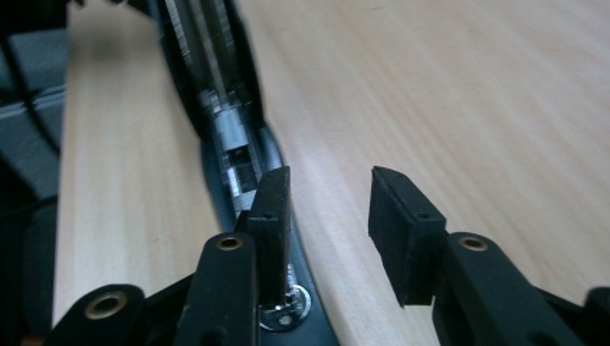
If I'm looking through this camera, how far away is the spot at 573,124? Use a full sentence. -> The distance from the camera to the spot at 573,124 is 230 mm.
If I'm looking through this camera, how far away is the spot at 59,85? Use a full sentence. -> The distance from the camera to the spot at 59,85 is 1121 mm.
If I'm looking through this camera, how far away is the spot at 170,163? Use a full sentence. -> The distance from the camera to the spot at 170,163 is 221 mm.
If I'm looking through this camera, how far away is the spot at 39,199? Use a full sentence. -> The distance from the camera to the spot at 39,199 is 424 mm.
If I'm looking through this camera, how far away is the spot at 25,133? Use a full sentence. -> The distance from the camera to the spot at 25,133 is 1010 mm.
If I'm looking through this camera, how far away is the spot at 143,117? Use a full sentence. -> The distance from the camera to the spot at 143,117 is 245 mm.
How far is the spot at 471,91 from where the picture was taken? Use a full sentence. -> The camera is separated from the spot at 471,91 by 251 mm.
I'd like to know the distance between the spot at 573,124 and the spot at 39,199. Use a full sentence. -> The direct distance between the spot at 573,124 and the spot at 39,199 works out to 598 mm.
